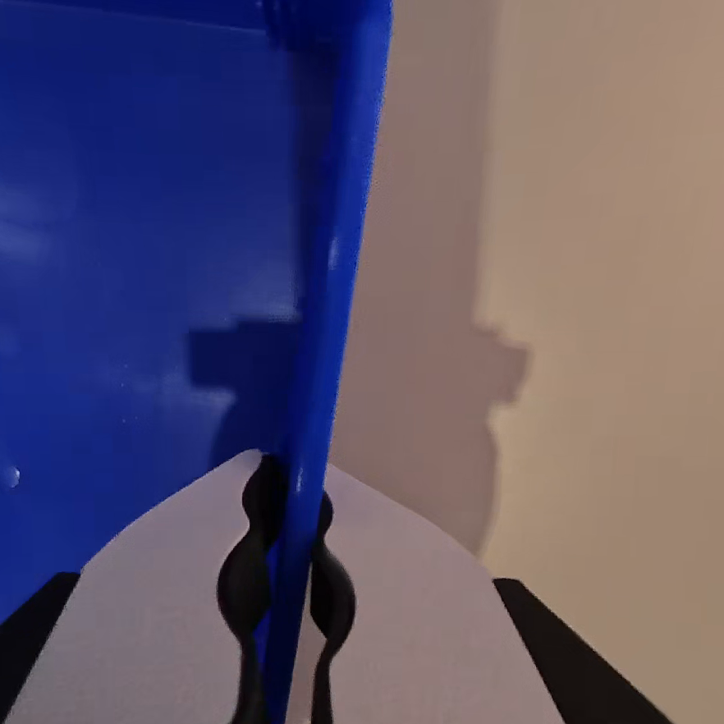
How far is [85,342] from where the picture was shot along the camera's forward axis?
19.6cm

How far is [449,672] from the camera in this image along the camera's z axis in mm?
74

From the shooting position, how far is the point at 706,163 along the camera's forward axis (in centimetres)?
19.4

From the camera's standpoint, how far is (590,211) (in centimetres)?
19.5

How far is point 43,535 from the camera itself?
7.94 inches

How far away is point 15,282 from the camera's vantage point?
0.637ft

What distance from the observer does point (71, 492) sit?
200 mm

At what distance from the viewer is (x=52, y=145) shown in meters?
0.191

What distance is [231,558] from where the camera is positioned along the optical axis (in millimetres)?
91
